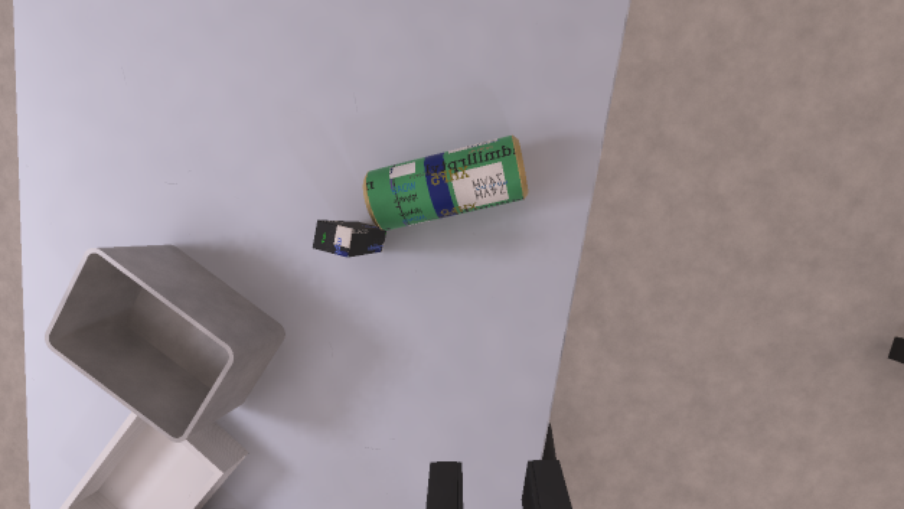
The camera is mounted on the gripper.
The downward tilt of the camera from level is 80°.
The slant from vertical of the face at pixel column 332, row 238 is 90°.
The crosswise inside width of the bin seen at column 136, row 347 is 10 centimetres.
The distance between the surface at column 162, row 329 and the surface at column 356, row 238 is 27 centimetres.
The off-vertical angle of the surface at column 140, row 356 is 0°.
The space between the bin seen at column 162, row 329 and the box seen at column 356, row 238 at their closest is 12 centimetres.
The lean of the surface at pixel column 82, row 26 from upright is 90°.
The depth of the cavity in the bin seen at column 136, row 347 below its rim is 8 centimetres.
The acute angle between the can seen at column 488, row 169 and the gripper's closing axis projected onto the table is 12°.
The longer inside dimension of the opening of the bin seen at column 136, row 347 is 15 centimetres.
